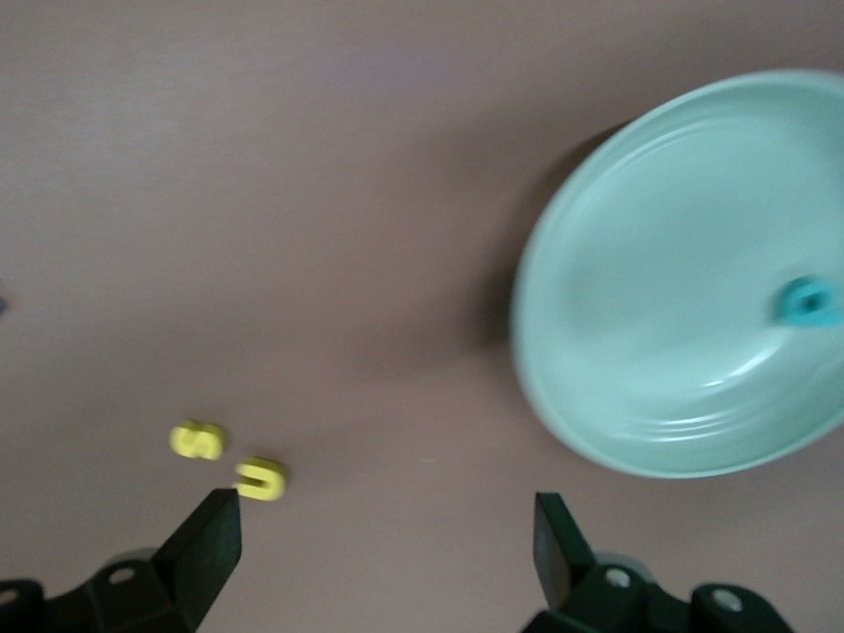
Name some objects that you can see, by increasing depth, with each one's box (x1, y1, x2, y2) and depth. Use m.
- light green bowl: [513, 71, 844, 477], 0.266 m
- yellow plastic number: [170, 421, 226, 460], 0.282 m
- yellow plastic number: [235, 458, 286, 501], 0.297 m

